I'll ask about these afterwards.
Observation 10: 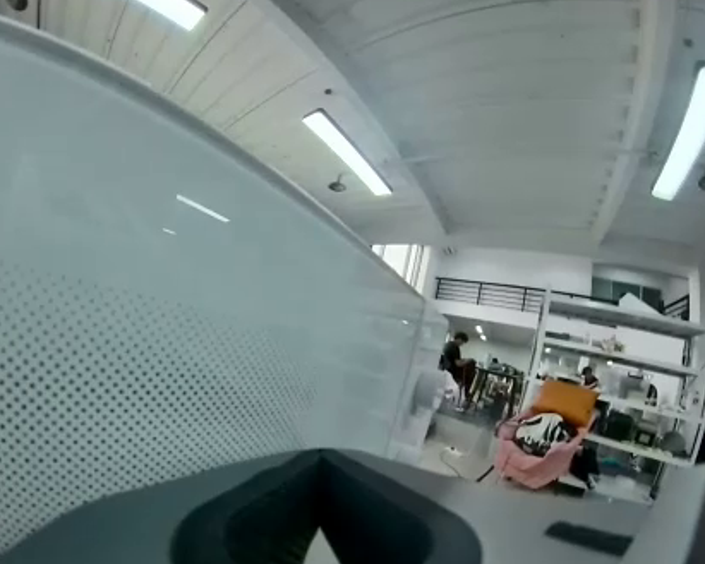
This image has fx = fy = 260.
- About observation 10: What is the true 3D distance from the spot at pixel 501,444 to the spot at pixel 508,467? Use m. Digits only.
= 0.19
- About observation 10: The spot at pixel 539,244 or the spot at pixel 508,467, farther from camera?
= spot at pixel 539,244
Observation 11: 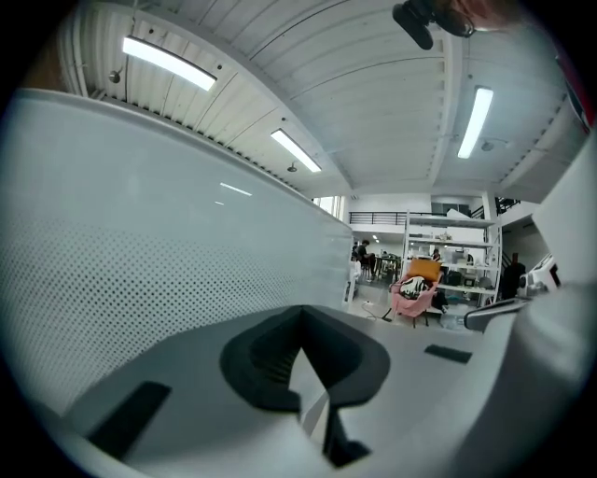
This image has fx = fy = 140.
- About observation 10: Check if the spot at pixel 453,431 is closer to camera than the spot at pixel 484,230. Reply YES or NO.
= YES
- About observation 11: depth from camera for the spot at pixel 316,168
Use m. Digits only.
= 2.44
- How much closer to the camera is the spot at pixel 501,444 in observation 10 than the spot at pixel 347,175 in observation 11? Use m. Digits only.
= 1.27
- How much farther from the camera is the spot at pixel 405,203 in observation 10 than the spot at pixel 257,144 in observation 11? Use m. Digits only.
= 1.07
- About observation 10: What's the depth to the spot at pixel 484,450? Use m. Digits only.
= 2.38
